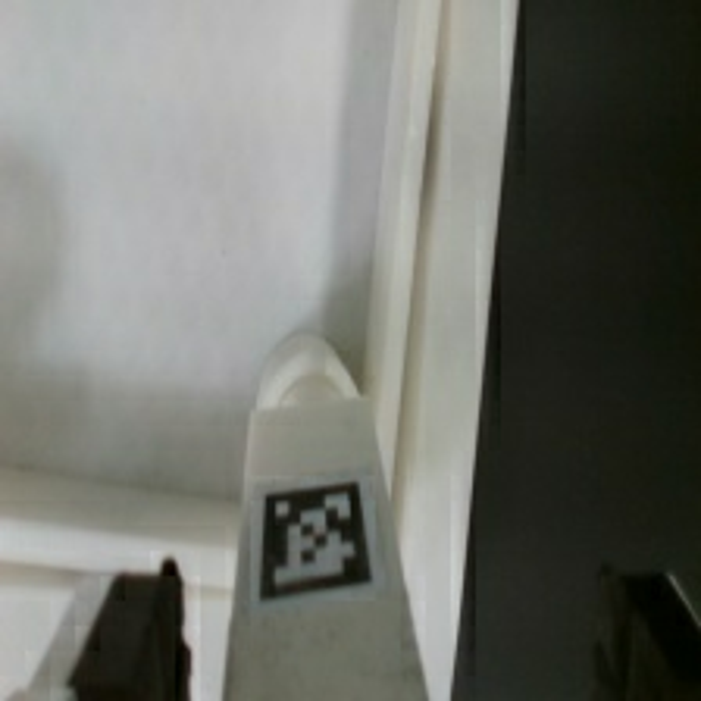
Prompt: From where the camera is, is the spot at pixel (367, 442) the more distant one compared to the spot at pixel (258, 126)?
Response: No.

Prompt: Need depth of the spot at pixel (305, 661) from the camera. (in cm) Digits only.
Response: 8.0

Prompt: Am I right that the spot at pixel (630, 54) is closer to the camera than the spot at pixel (442, 230), or not?
Response: No.

Prompt: How far does the spot at pixel (236, 433) lie from the point of view of this shot in cm? Digits only.
Response: 16.6

Prompt: Report the depth value at the spot at pixel (323, 51). (in cm) Digits only.
Response: 16.2

